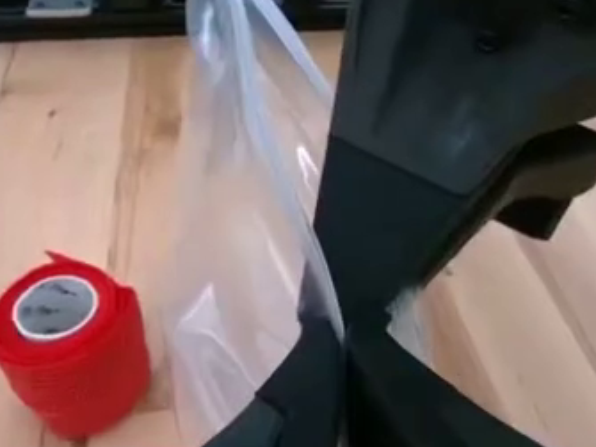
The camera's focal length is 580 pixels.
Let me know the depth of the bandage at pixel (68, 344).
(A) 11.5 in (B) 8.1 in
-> B
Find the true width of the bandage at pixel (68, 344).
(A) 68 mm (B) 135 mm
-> A
